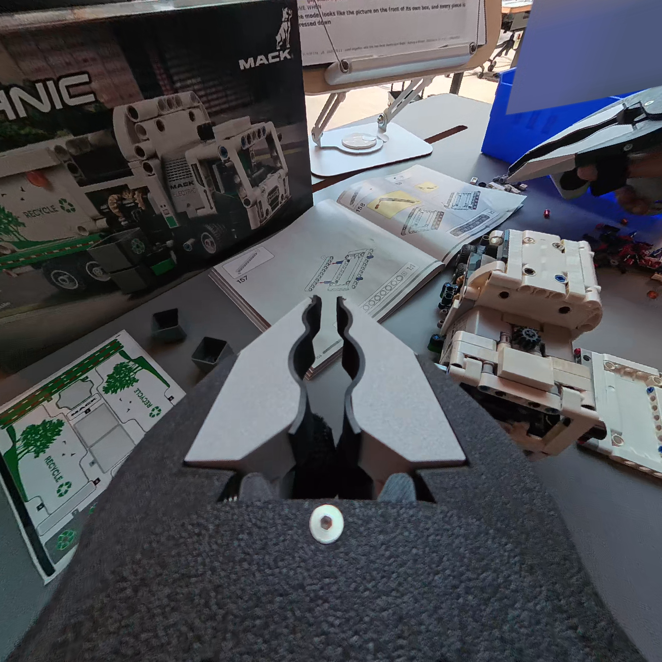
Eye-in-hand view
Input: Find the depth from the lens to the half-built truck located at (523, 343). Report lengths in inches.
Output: 6.1
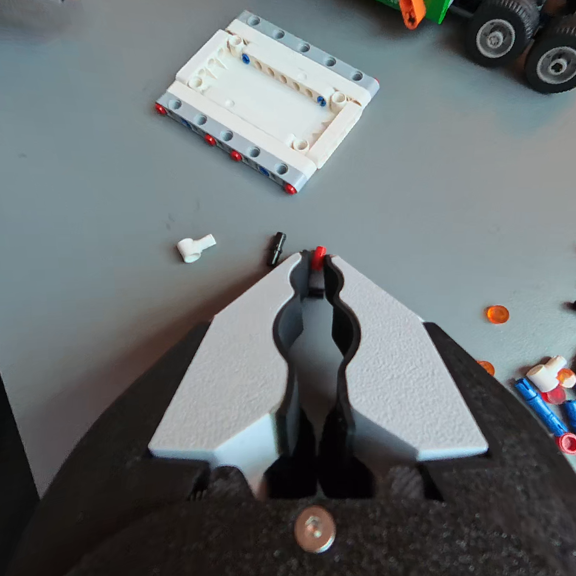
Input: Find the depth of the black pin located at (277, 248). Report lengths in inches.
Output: 6.0
